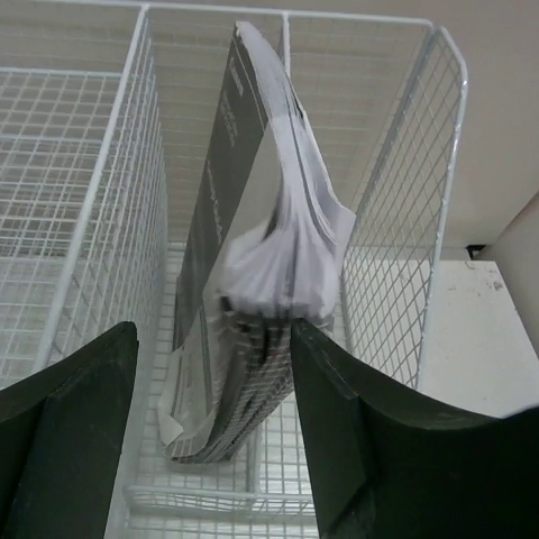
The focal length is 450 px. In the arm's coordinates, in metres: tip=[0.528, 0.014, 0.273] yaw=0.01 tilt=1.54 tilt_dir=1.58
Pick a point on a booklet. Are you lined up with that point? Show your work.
Booklet: pixel (270, 230)
Where the gripper would land if it went straight down: (210, 490)
Offset right in the image ≈ 0.019 m
Offset up in the image ≈ 0.029 m
Image right, in the arm's axes = (cos(yaw), sin(yaw)) = (cos(0.01), sin(0.01)) = (1.000, 0.010)
Image up, in the arm's axes = (-sin(yaw), cos(yaw)) = (-0.010, 1.000)
Move = offset right × image right + offset up × image up = 0.019 × (1.000, 0.010) + 0.029 × (-0.010, 1.000) = (0.019, 0.029) m
Target = tip + move = (0.528, 0.014) + (0.019, 0.029) = (0.547, 0.043) m
Length of the move = √(0.019² + 0.029²) = 0.035 m
Lined up (within 0.02 m)? 0.035 ≥ 0.02, so no
